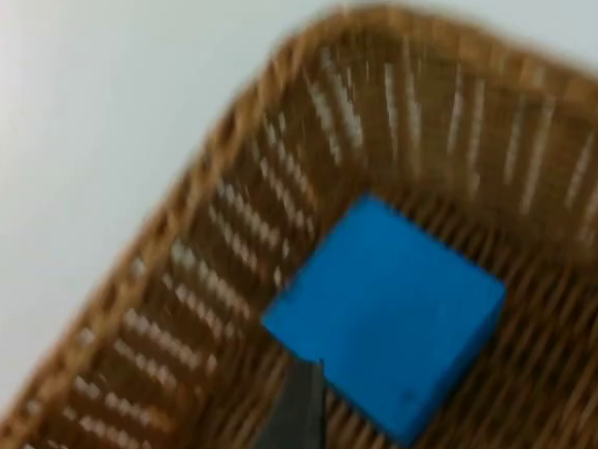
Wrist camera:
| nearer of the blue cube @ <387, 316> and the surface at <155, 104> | blue cube @ <387, 316> |
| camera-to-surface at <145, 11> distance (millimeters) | 324 |
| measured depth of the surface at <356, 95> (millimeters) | 227 |
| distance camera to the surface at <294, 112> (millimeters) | 216 |
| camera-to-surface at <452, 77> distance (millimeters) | 207 |
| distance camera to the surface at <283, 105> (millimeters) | 211 |
